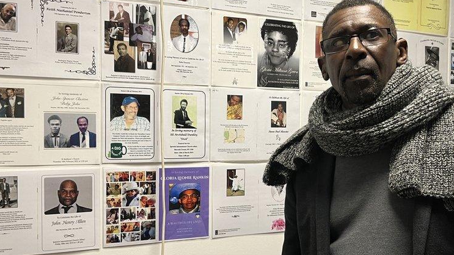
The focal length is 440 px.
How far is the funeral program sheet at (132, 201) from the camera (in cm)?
138.4
